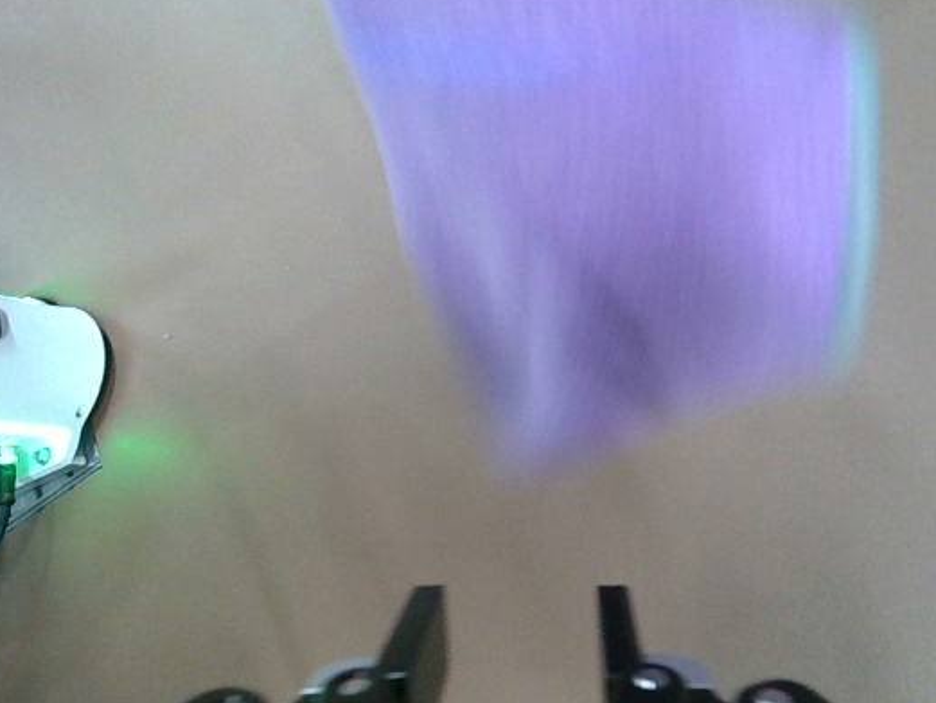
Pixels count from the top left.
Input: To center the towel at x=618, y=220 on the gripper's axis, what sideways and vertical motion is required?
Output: right by 0.033 metres; up by 0.103 metres
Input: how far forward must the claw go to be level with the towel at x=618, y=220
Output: 0.129 metres
